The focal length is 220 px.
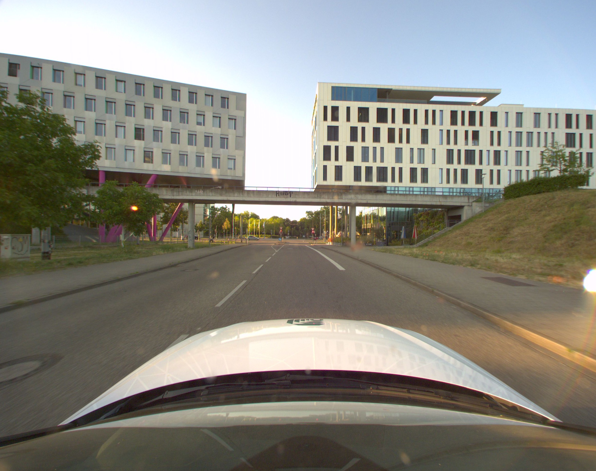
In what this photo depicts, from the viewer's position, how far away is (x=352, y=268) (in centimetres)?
984

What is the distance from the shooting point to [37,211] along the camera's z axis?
328 inches

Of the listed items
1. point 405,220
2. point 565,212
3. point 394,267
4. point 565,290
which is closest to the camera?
point 565,290

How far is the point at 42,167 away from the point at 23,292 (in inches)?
222

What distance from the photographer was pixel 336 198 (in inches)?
1075

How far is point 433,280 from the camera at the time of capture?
6577 millimetres

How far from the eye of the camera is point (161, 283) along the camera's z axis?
24.2 ft

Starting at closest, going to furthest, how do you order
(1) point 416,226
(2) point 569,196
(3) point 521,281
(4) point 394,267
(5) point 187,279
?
(3) point 521,281, (5) point 187,279, (4) point 394,267, (2) point 569,196, (1) point 416,226

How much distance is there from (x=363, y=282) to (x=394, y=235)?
1728 inches

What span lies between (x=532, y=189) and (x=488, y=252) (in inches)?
612

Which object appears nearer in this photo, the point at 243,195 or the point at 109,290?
the point at 109,290

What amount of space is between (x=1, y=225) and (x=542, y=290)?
1846cm

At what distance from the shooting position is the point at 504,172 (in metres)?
40.2

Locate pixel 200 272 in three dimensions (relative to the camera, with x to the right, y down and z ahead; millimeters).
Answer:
(-4376, 1627, 9575)

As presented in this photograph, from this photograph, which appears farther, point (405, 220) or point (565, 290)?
point (405, 220)

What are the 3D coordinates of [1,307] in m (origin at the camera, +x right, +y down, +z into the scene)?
(-6.46, 1.56, 4.78)

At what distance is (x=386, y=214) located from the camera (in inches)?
1544

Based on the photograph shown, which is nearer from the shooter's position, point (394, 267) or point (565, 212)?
point (394, 267)

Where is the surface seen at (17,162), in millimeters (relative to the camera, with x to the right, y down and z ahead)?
(-10614, -2622, 8323)

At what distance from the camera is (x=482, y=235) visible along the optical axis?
19.6 m

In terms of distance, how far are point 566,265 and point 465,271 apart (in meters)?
4.13

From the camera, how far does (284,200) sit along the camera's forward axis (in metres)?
27.0

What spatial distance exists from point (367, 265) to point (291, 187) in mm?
18327
